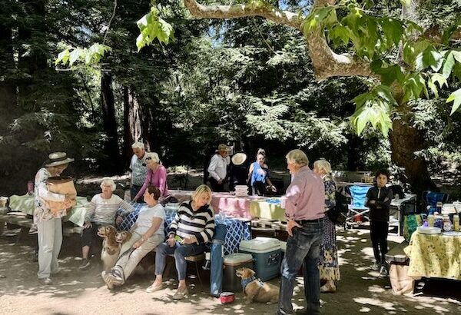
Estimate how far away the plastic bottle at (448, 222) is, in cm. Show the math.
Edge pixels: (448, 215), (447, 231)
Real span ≈ 17.7 cm
Apparent span = √((448 − 447)² + (231 − 215)²) = 16 px
Focal length ≈ 460 px
Distance = focal length × real span / apparent span = 460 × 17.7 / 16 = 508.9 cm
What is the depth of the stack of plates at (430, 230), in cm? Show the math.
Edge pixels: (416, 229), (441, 231)
Real span ≈ 27.5 cm
Apparent span = √((441 − 416)² + (231 − 229)²) = 25 px
Distance = focal length × real span / apparent span = 460 × 27.5 / 25 = 506.0 cm
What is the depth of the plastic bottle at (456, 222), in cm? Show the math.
Edge pixels: (455, 213), (458, 231)
Real span ≈ 20.1 cm
Apparent span = √((458 − 455)² + (231 − 213)²) = 18 px
Distance = focal length × real span / apparent span = 460 × 20.1 / 18 = 513.7 cm
